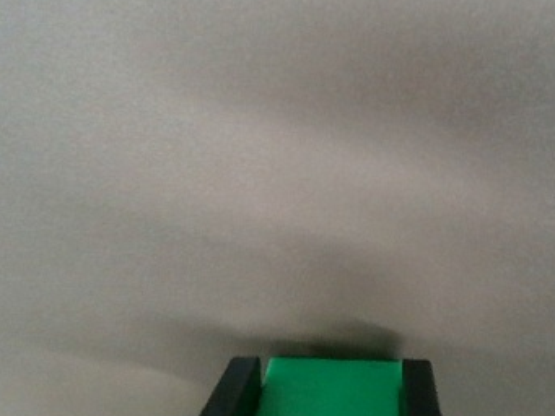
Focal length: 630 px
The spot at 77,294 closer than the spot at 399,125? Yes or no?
No.
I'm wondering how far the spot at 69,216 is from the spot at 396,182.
3.1 inches.
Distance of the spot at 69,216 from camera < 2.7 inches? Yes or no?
No.
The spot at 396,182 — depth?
5.5 inches.
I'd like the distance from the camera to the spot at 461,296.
5.8 inches.
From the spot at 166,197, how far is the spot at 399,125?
2.2 inches.
